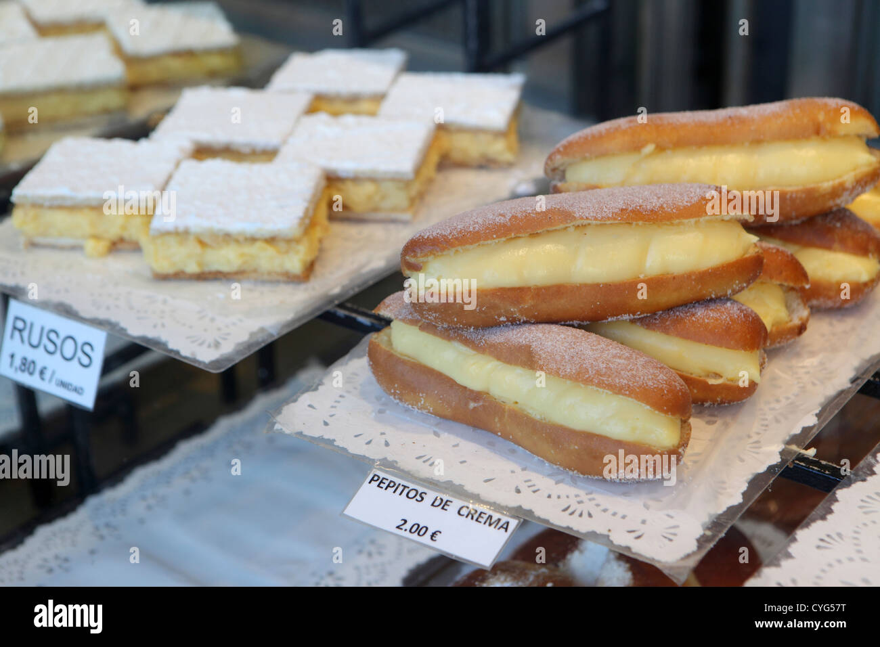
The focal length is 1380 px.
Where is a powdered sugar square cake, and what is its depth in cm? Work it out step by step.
Location: (238, 221)
Opposite edges: (143, 239), (325, 207)
Size in pixels = √((325 - 143)² + (239 - 207)²) = 185 px
Actual size ≈ 9.0 cm
Depth = focal length · actual size / size in pixels = 1380 · 9.0 / 185 = 67.1 cm
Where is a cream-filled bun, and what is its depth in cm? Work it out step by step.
Location: (580, 258)
Opposite edges: (405, 274), (754, 239)
Size in pixels = √((754 - 405)² + (274 - 239)²) = 351 px
Actual size ≈ 13.3 cm
Depth = focal length · actual size / size in pixels = 1380 · 13.3 / 351 = 52.3 cm
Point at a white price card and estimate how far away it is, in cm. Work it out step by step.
Location: (431, 518)
Opposite edges: (355, 494), (505, 541)
Size in pixels = √((505 - 355)² + (541 - 494)²) = 157 px
Actual size ≈ 5.8 cm
Depth = focal length · actual size / size in pixels = 1380 · 5.8 / 157 = 51.0 cm
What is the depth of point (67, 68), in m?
0.87
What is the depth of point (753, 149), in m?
0.58
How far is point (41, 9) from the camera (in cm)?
98.9
